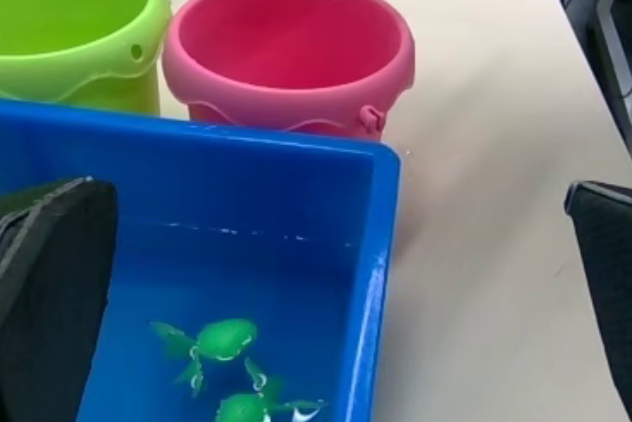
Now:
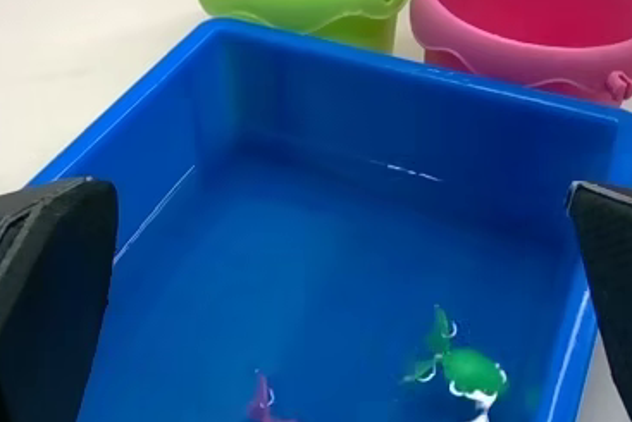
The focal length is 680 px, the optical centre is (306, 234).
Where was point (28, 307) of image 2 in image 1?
on the gripper
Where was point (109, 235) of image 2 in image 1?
on the gripper
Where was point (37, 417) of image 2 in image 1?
on the gripper
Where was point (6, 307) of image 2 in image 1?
on the gripper
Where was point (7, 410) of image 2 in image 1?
on the gripper
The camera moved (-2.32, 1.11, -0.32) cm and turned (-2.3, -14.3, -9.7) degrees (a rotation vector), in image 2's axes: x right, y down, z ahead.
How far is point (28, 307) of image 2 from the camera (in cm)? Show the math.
In image 1: it moves with the camera, so can't triangulate
Estimated depth ~ 6.5 cm
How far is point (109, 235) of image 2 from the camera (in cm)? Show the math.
In image 1: it moves with the camera, so can't triangulate
Estimated depth ~ 9.4 cm
